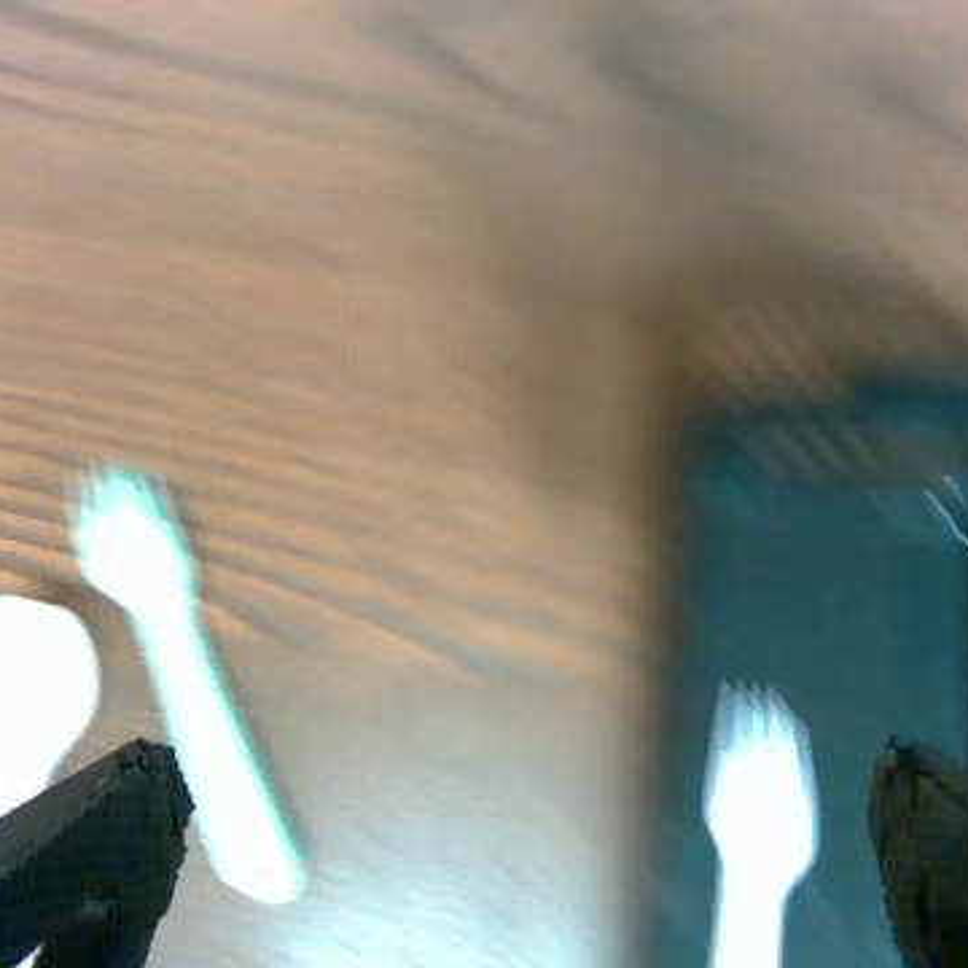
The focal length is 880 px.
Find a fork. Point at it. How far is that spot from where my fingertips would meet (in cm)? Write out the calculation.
Where the fingertips would meet: pixel (508, 793), depth ≈ 9.5 cm
Fork: pixel (759, 791), depth ≈ 29.5 cm
Forward = object depth - fingertip depth = 29.5 - 9.5 = 20.0 cm
Right of the fingertips ≈ 8.3 cm
Down from the fingertips ≈ 7.0 cm
Total distance = √(forward² + right² + down²) = √(20.0² + 8.3² + 7.0²) = 22.8 cm
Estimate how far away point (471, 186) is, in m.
0.338
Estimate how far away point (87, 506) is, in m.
0.319
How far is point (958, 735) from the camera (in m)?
0.294
